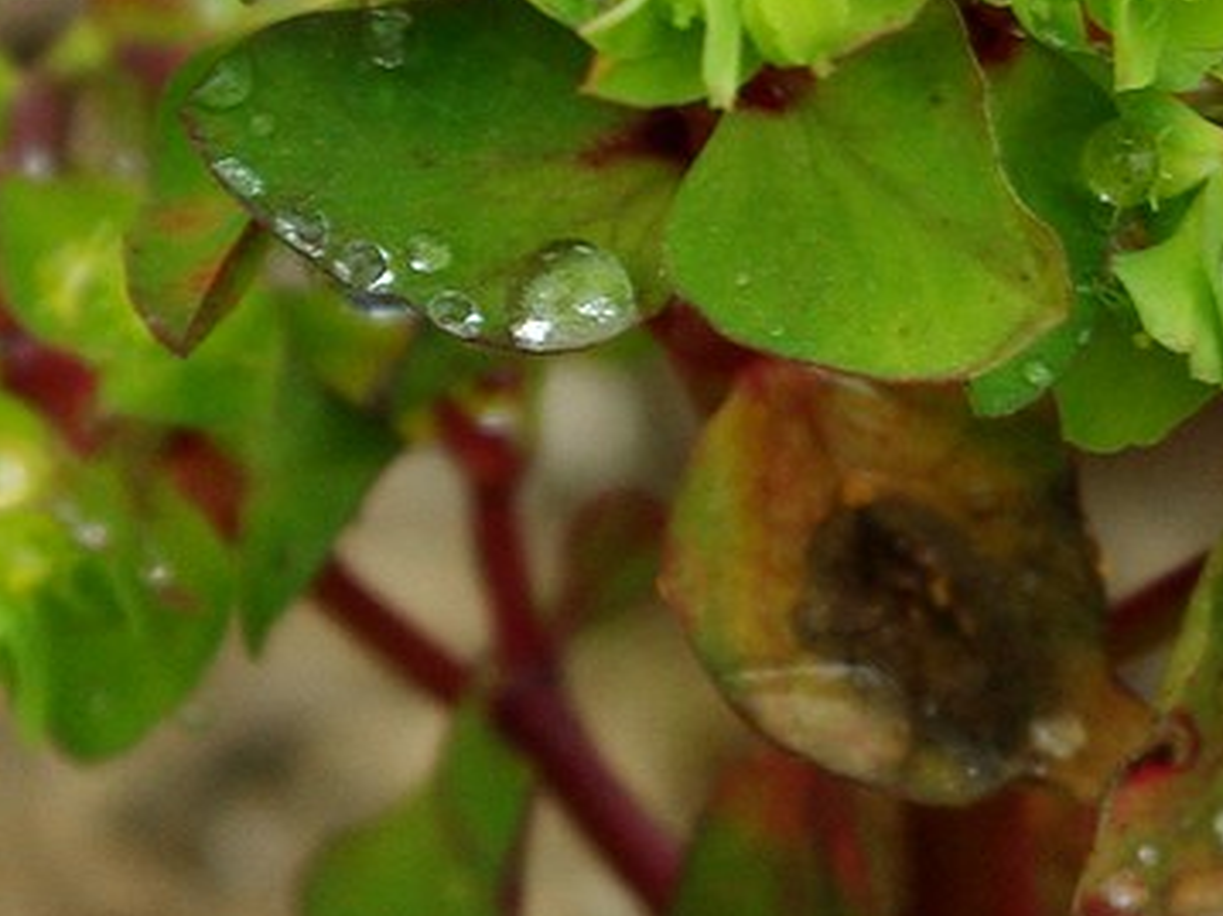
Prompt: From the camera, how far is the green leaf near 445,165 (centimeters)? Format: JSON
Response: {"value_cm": 11.4}

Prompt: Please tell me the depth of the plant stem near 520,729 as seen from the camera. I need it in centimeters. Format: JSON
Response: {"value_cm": 14.4}

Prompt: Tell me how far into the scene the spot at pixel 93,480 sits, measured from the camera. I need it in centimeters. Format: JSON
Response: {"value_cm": 13.0}

